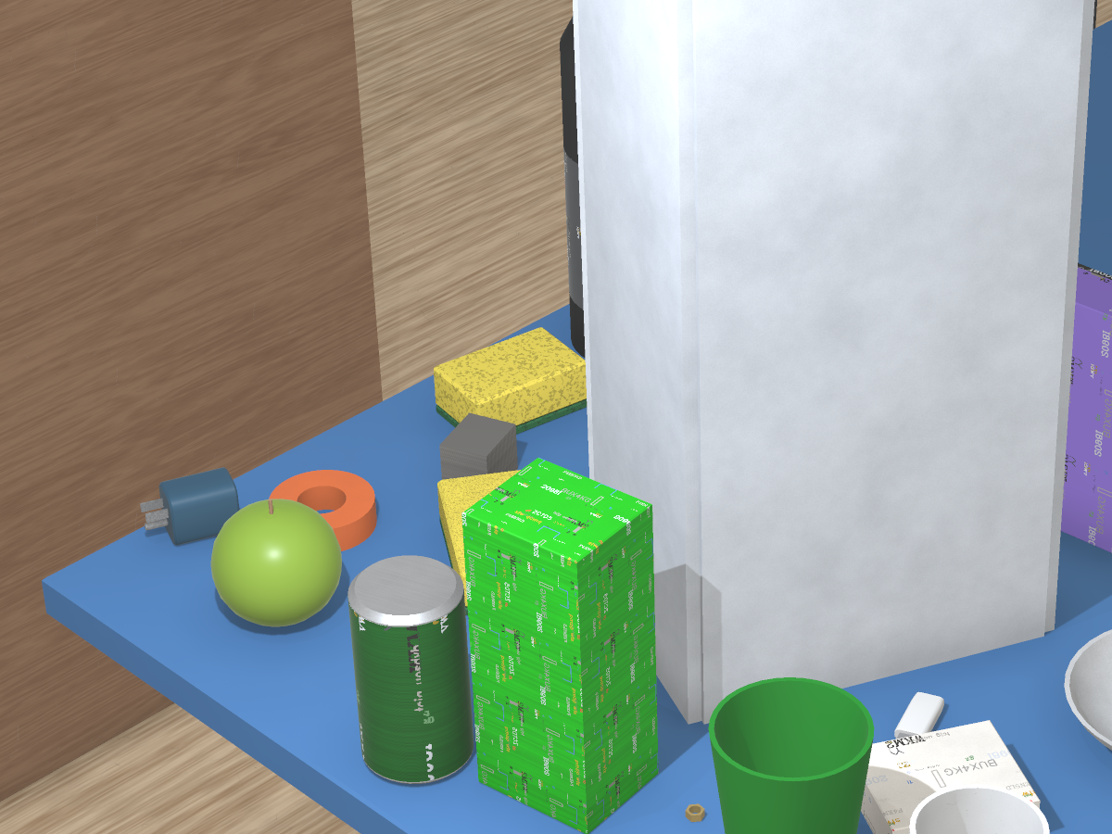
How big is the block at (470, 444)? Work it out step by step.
Actual span ≈ 5.1 cm
Opposite edges: (440, 447), (515, 442)
Span in pixels = √((515 − 440)² + (447 − 442)²) = 75 px
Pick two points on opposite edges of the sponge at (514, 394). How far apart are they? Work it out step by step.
Actual span ≈ 6.6 cm
Opposite edges: (495, 343), (527, 429)
Span in pixels = √((527 − 495)² + (429 − 343)²) = 92 px
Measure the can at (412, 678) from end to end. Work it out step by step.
Actual span ≈ 13.4 cm
Opposite edges: (403, 556), (420, 783)
Span in pixels = √((420 − 403)² + (783 − 556)²) = 228 px
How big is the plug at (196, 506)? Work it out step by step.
Actual span ≈ 6.1 cm
Opposite edges: (145, 519), (237, 497)
Span in pixels = √((237 − 145)² + (519 − 497)²) = 95 px
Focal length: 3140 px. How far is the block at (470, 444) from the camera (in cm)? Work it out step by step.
Distance from the camera = focal length × actual span ÷ span in pixels = 3140 × 5.1 ÷ 75 = 213.5 cm
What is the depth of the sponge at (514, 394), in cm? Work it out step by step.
Distance from the camera = focal length × actual span ÷ span in pixels = 3140 × 6.6 ÷ 92 = 225.3 cm
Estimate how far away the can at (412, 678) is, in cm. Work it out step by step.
Distance from the camera = focal length × actual span ÷ span in pixels = 3140 × 13.4 ÷ 228 = 184.5 cm
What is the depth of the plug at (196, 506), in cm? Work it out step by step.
Distance from the camera = focal length × actual span ÷ span in pixels = 3140 × 6.1 ÷ 95 = 201.6 cm
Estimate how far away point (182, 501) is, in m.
2.015
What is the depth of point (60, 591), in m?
1.998
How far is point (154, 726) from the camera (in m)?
3.340
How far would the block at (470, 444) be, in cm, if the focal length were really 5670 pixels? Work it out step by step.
Distance from the camera = focal length × actual span ÷ span in pixels = 5670 × 5.1 ÷ 75 = 385.6 cm
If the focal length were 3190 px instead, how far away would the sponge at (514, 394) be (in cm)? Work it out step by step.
Distance from the camera = focal length × actual span ÷ span in pixels = 3190 × 6.6 ÷ 92 = 228.8 cm
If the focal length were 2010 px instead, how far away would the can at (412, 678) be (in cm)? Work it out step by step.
Distance from the camera = focal length × actual span ÷ span in pixels = 2010 × 13.4 ÷ 228 = 118.1 cm
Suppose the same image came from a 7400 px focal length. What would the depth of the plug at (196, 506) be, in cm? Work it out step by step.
Distance from the camera = focal length × actual span ÷ span in pixels = 7400 × 6.1 ÷ 95 = 475.2 cm
